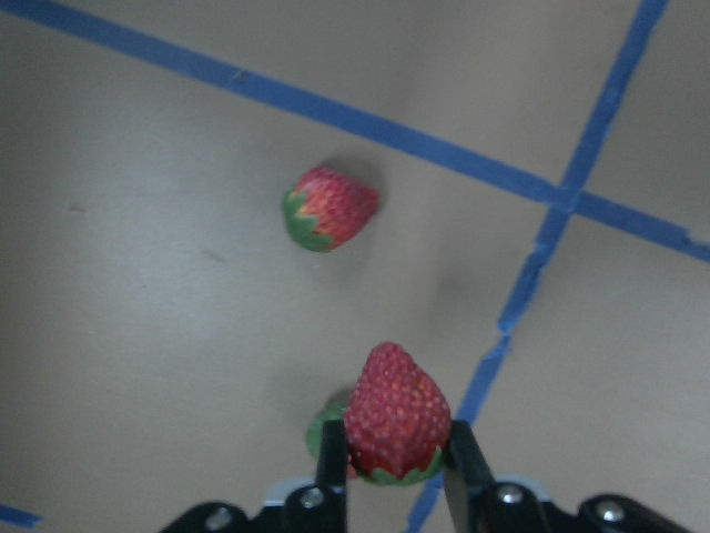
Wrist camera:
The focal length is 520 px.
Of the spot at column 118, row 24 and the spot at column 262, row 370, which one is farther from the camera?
the spot at column 262, row 370
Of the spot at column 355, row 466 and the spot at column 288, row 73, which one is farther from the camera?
the spot at column 288, row 73
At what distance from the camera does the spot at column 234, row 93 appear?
20.0 centimetres, roughly.
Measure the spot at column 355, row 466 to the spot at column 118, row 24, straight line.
Somewhere around 17.9 centimetres.
